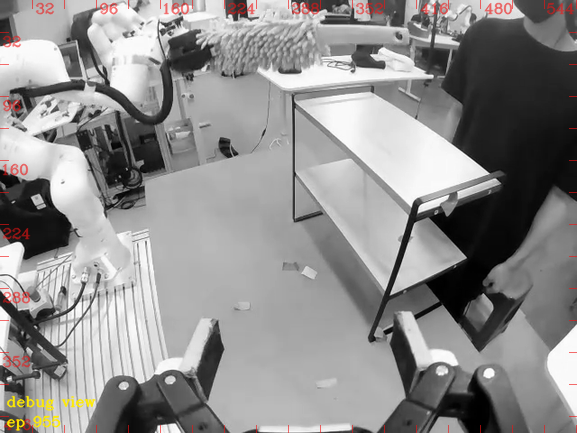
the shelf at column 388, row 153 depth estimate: 50.3 centimeters
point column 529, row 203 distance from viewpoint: 57.1 centimeters
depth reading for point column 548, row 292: 142.3 centimeters
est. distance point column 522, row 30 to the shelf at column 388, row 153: 43.5 centimeters
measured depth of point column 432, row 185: 43.3 centimeters
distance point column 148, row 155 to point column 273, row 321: 219.6 centimeters
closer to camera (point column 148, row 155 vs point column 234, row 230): point column 234, row 230
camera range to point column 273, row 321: 66.4 centimeters
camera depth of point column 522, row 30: 44.6 centimeters
